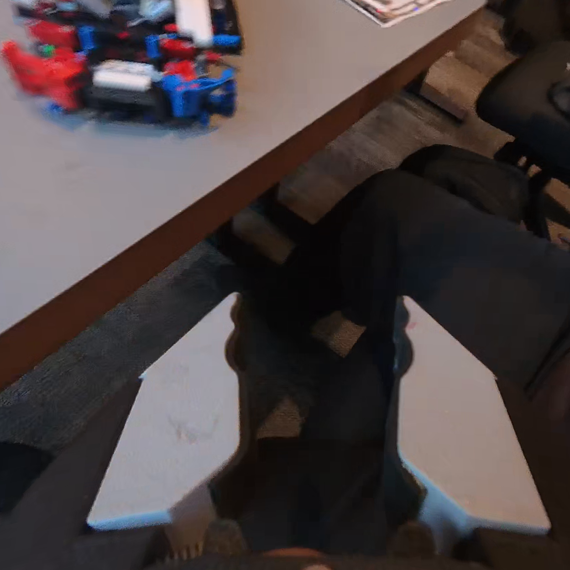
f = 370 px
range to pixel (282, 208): 113 centimeters
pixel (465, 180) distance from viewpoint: 67 centimeters
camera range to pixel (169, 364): 10 centimeters
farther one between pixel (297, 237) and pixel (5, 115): Pixel (297, 237)
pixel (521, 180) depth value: 69 centimeters
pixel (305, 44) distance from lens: 33 centimeters
